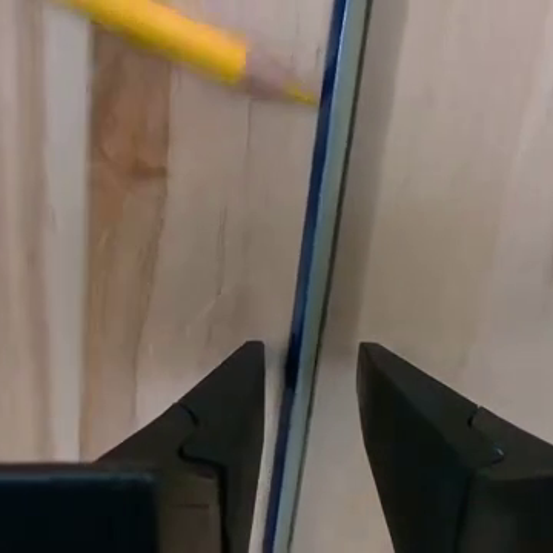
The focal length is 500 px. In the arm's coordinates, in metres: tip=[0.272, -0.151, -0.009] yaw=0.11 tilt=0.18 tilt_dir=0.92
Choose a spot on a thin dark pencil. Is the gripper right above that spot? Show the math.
Thin dark pencil: at (312, 231)
Where the gripper would land: (311, 353)
Gap right in the picture ~ -0.001 m
Gap up in the picture ~ 0.028 m
Picture right, in the arm's axes = (cos(yaw), sin(yaw)) = (cos(0.11), sin(0.11)) = (0.994, 0.110)
Picture up, in the arm's axes = (-sin(yaw), cos(yaw)) = (-0.110, 0.994)
Move = gap right * picture right + gap up * picture up = -0.001 * (0.994, 0.110) + 0.028 * (-0.110, 0.994) = (-0.004, 0.028) m
Target = tip + move = (0.272, -0.151) + (-0.004, 0.028) = (0.268, -0.123) m
Length of the move = sqrt((-0.004)**2 + 0.028**2) = 0.028 m
Lined up (within 0.02 m)? 0.028 >= 0.02, so no
